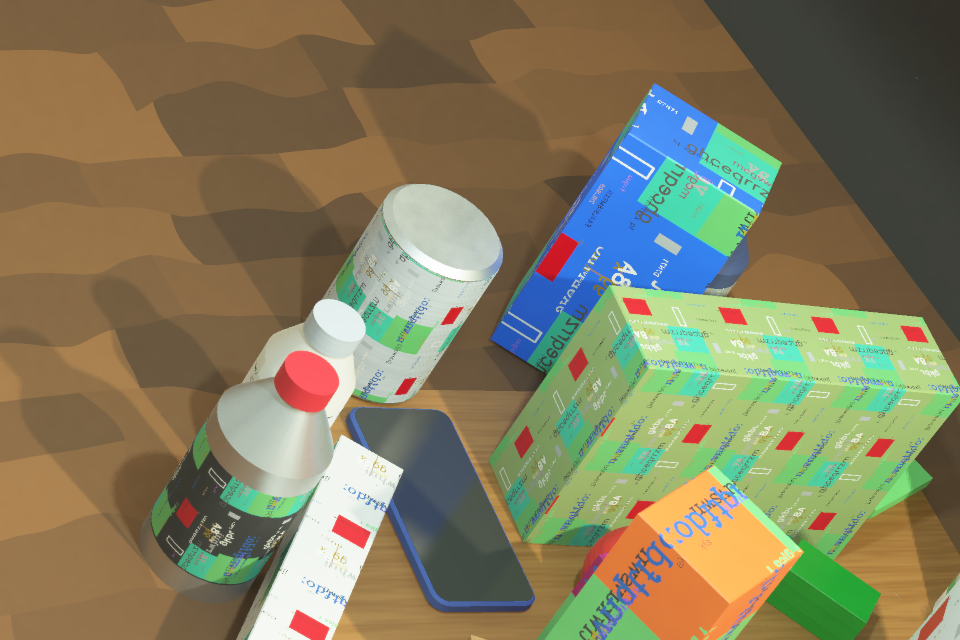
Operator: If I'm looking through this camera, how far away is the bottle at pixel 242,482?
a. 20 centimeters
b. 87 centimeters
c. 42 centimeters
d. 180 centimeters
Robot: d
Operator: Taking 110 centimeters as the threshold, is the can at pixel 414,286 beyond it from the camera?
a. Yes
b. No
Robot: a
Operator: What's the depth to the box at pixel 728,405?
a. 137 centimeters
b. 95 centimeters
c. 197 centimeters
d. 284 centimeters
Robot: c
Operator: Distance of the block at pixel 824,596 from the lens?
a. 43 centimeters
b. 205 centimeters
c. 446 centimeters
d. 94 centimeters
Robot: b
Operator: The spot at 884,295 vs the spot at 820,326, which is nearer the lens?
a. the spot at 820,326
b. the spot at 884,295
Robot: a
